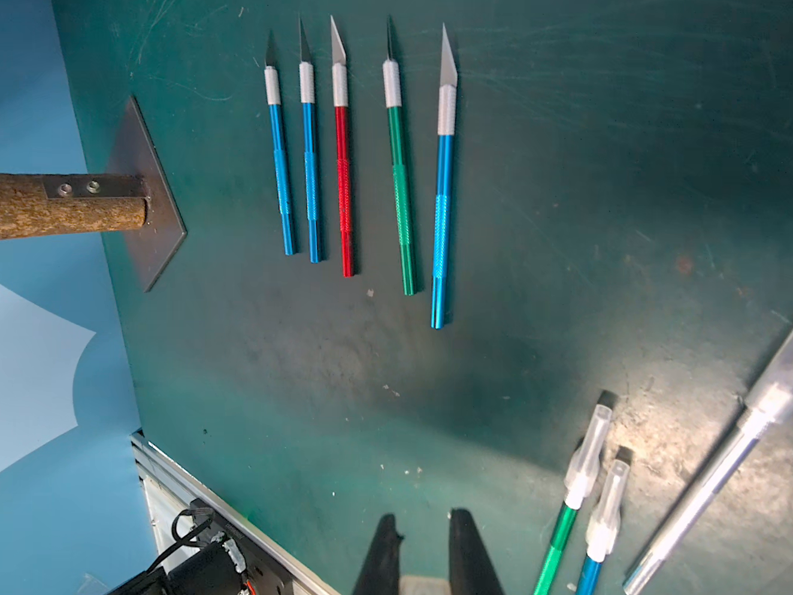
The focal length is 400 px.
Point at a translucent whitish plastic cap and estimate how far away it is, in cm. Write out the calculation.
Position in the image: (581, 477)
Edges: (570, 507), (605, 406)
Size in the image = √((605 - 570)² + (507 - 406)²) = 107 px
Actual size ≈ 5.1 cm
Distance = focal length × actual size / size in the image = 400 × 5.1 / 107 = 19.1 cm
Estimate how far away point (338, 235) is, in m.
0.257
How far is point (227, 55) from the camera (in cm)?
28.7
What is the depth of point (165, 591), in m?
0.388
